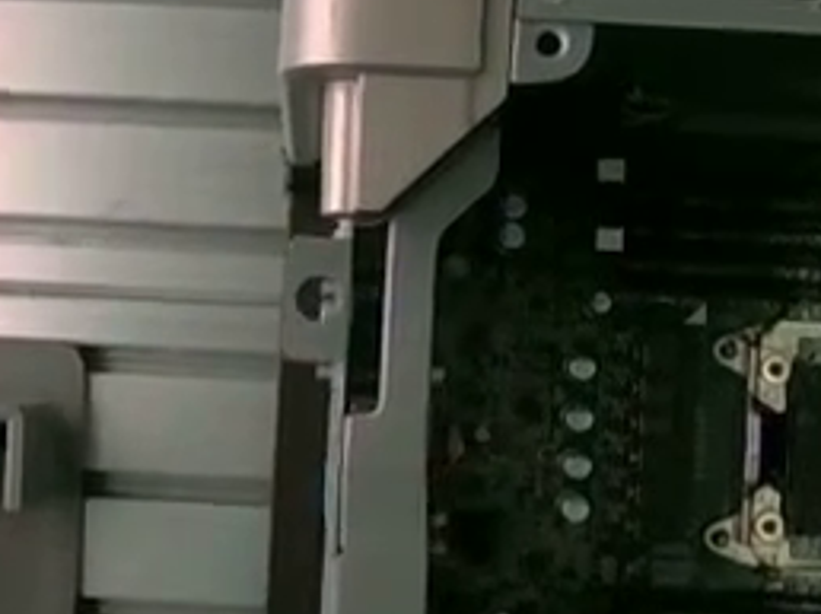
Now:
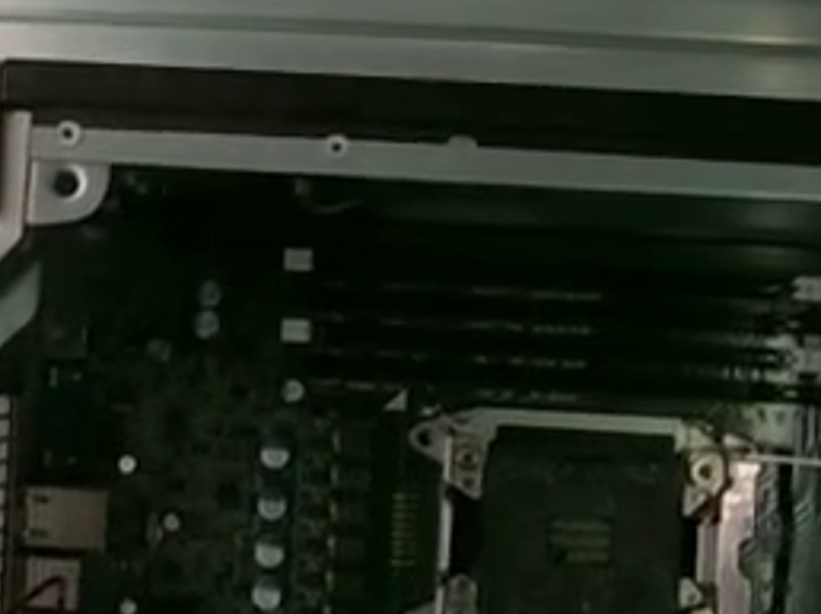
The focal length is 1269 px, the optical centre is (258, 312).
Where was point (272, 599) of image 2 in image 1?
[581, 511]
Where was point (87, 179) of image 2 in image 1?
[569, 39]
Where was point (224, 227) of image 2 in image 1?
[531, 139]
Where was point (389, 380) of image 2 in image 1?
[690, 294]
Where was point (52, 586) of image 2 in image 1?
hidden
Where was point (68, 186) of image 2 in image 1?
[550, 45]
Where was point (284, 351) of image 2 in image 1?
[596, 261]
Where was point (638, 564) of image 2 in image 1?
out of view
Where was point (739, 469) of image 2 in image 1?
out of view
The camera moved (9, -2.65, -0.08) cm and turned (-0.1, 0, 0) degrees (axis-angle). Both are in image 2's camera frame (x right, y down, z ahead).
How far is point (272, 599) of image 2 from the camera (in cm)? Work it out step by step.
In image 1: (581, 511)
Lens distortion: small
With the camera's turn undone = (581, 511) rotated by (0.1, 0, 0) degrees = (581, 509)
Shift in x = 581 - 272 = 309 px
Pixels from centre = 581 - 258 = 323 px
Depth = (focal length × move right - pixels from centre × move ahead) / shift = (1269 × 9 - 323 × (-0.08)) / 309 = (11421 - (-25.84)) / 309 = 11446.84 / 309 = 37.0 cm
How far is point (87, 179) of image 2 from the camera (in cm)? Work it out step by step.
In image 1: (569, 39)
Lens distortion: small
With the camera's turn undone = (569, 39) rotated by (0.1, 0, 0) degrees = (569, 37)
Shift in x = 569 - 87 = 482 px
Pixels from centre = 569 - 258 = 311 px
Depth = (focal length × move right - pixels from centre × move ahead) / shift = (1269 × 9 - 311 × (-0.08)) / 482 = (11421 - (-24.88)) / 482 = 11445.88 / 482 = 23.7 cm
